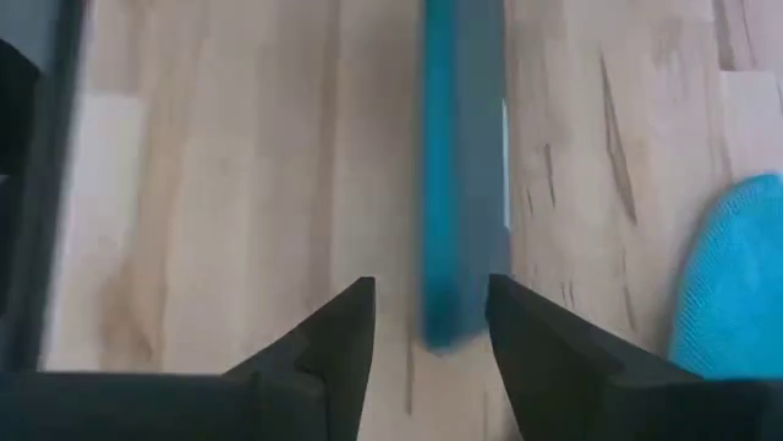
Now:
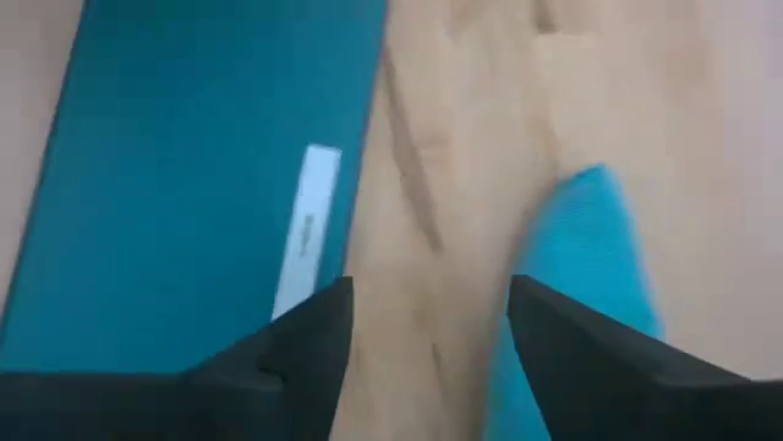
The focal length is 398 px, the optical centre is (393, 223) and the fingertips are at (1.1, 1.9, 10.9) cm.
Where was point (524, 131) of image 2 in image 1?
[706, 145]
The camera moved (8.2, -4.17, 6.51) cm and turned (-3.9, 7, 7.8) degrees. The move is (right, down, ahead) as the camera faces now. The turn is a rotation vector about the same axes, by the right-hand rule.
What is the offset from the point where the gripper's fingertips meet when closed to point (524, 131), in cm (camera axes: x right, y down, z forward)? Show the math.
Same point in image 1: (706, 145)
Lens distortion: small
Without the rotation = (706, 145) rotated by (3.9, -7, -7.8) degrees = (625, 88)
Parallax in x = 625 - 524 = 101 px
Pixels from centre = 625 - 393 = 232 px
Depth = (focal length * move right - pixels from centre * move ahead) / parallax = (398 * 8.2 - 232 * 6.51) / 101 = (3263.6 - 1510.32) / 101 = 1753.28 / 101 = 17.4 cm
Right of the camera = (x - centre x) * depth / focal length = (524 - 393) * 17.4 / 398 = 5.7 cm
Down from the camera = (y - centre y) * depth / focal length = (131 - 223) * 17.4 / 398 = -4.0 cm
From the fingertips = (right, down, depth) - fingertips = (5.7, -4.0, 17.4) - (1.1, 1.9, 10.9) = (4.6, -5.9, 6.5) cm
If I closed now, would that point be between the fingertips? no
